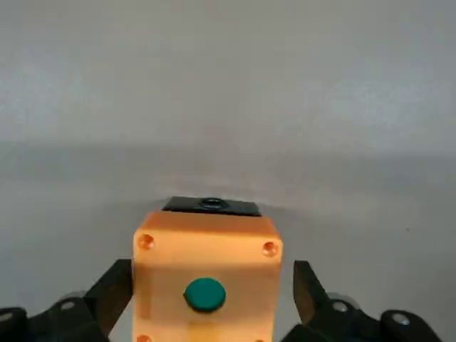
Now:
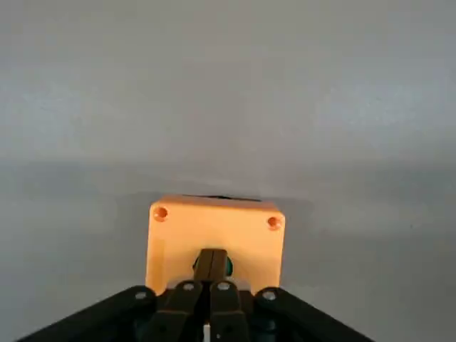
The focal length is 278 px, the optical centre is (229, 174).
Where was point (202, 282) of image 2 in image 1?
on the gripper
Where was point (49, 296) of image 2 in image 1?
[32, 300]
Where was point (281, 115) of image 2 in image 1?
[279, 114]
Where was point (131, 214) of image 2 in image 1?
[119, 216]
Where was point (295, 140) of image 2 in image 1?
[293, 141]
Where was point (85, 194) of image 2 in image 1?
[70, 194]
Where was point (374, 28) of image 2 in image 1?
[380, 24]
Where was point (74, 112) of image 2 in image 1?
[57, 107]
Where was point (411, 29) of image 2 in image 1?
[418, 27]
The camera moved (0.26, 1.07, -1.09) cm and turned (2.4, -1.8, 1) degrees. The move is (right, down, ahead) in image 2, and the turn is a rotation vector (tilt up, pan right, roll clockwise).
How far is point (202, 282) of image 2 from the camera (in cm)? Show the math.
Match in image 1: it moves with the camera, so can't triangulate
Depth by eye ~ 11.9 cm
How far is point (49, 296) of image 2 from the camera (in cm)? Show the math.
Match in image 1: (32, 300)
Lens distortion: small
With the camera's turn undone = (32, 300) rotated by (-2.4, 1.8, -1) degrees = (43, 315)
Shift in y = 315 - 296 = 19 px
Pixels from centre = 315 - 174 = 141 px
Depth = (focal length * move down - pixels from centre * move ahead) / shift = (278 * 1.07 - 141 * (-1.09)) / 19 = (297.46 - (-153.69)) / 19 = 451.15 / 19 = 23.7 cm
